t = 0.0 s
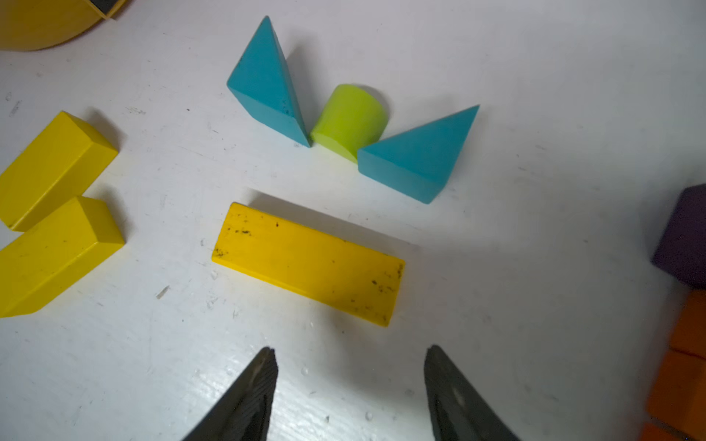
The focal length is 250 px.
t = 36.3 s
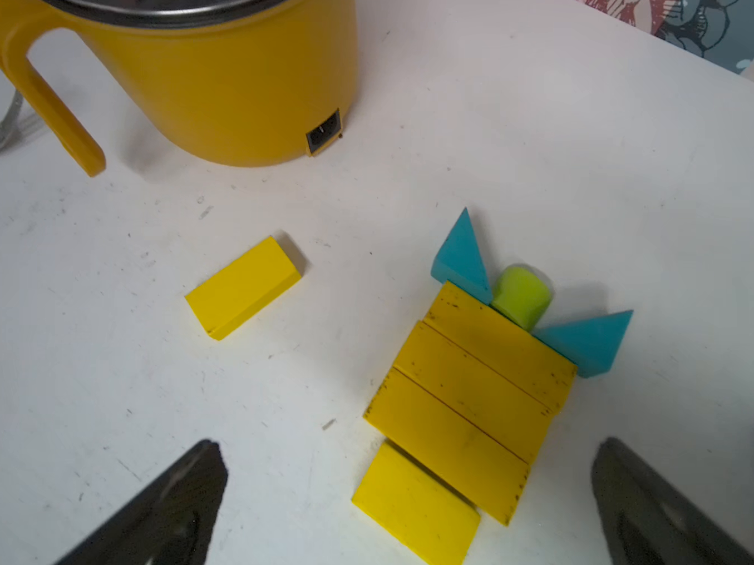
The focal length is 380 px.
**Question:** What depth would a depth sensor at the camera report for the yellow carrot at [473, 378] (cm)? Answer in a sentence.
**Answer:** Looking through the camera, the yellow carrot at [473, 378] is about 21.5 centimeters away.

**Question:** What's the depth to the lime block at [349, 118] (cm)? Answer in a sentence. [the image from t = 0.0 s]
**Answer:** The scene depth at the lime block at [349, 118] is 12.6 centimeters.

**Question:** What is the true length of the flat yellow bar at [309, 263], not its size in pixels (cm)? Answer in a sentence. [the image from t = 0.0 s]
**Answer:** The physical length of the flat yellow bar at [309, 263] comes to roughly 9.0 centimeters.

